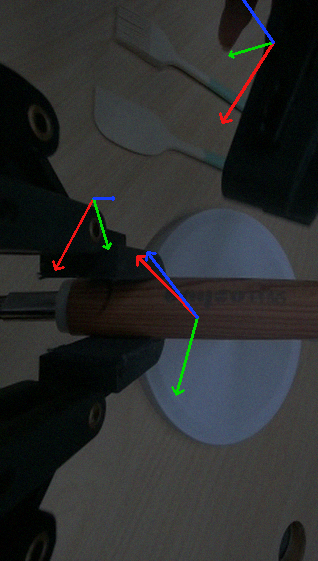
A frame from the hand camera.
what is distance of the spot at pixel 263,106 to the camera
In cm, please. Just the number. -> 8.8
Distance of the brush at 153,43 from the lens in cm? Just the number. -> 23.8
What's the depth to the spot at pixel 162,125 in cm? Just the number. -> 24.5
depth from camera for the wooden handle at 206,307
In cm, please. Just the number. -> 8.2
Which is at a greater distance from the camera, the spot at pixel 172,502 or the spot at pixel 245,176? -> spot at pixel 172,502
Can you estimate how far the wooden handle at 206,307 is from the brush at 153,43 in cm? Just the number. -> 25.9
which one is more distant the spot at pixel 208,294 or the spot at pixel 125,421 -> spot at pixel 125,421
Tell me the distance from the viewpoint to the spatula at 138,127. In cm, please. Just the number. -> 23.1
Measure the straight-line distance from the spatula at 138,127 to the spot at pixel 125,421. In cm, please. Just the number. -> 22.6
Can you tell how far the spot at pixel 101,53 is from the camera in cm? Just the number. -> 21.8
